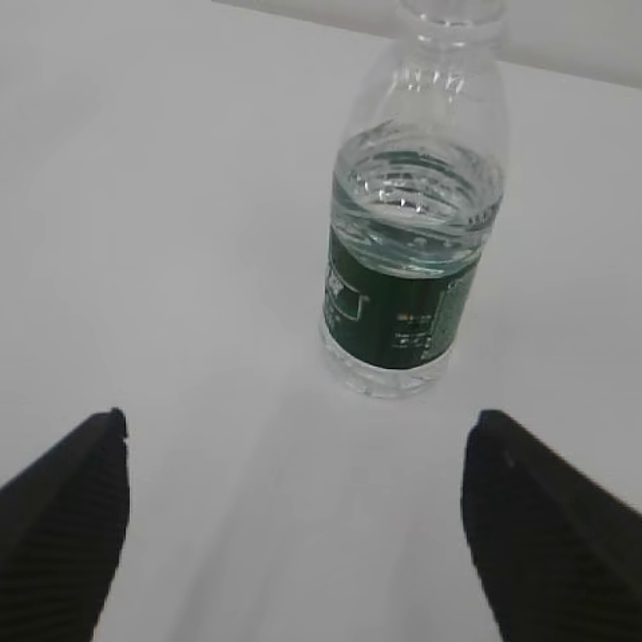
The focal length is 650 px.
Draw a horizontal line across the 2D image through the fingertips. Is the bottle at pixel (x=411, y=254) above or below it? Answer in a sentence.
In the 2D image, the bottle at pixel (x=411, y=254) is above the fingertips.
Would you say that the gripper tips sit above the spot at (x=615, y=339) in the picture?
No.
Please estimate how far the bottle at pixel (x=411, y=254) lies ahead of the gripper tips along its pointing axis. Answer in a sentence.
The bottle is 4.3 inches ahead.
